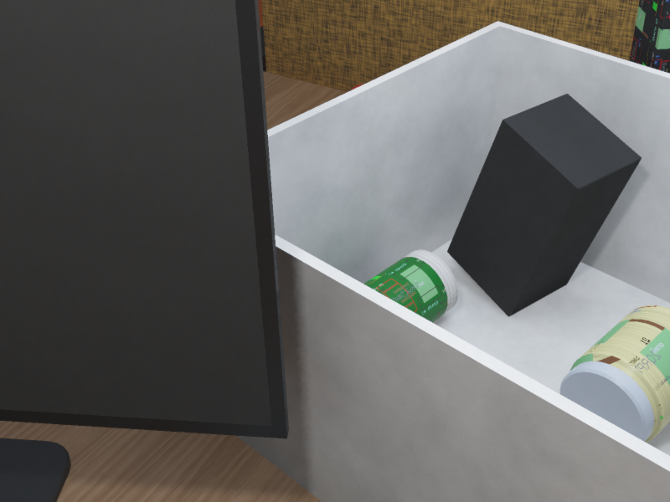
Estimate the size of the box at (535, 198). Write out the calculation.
Real size ≈ 19.0 cm
Opposite edges: (483, 288), (588, 111)
Size in pixels = √((588 − 483)² + (288 − 111)²) = 206 px
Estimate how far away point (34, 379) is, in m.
0.586
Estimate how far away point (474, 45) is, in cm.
87.1
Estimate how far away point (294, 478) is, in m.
0.723
